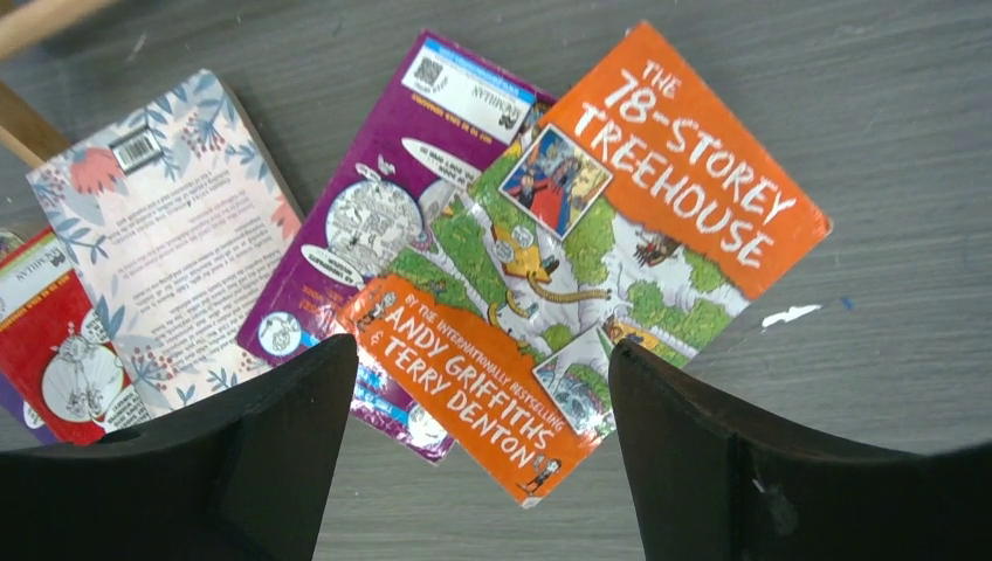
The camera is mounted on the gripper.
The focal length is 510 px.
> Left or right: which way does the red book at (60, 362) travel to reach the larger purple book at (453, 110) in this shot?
Right
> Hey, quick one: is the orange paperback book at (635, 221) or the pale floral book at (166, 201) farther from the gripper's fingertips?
The pale floral book
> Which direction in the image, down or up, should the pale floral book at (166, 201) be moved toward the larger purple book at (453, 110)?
Up
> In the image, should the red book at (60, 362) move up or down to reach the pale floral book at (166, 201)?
Up
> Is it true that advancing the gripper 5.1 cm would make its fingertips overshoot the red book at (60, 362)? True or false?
False
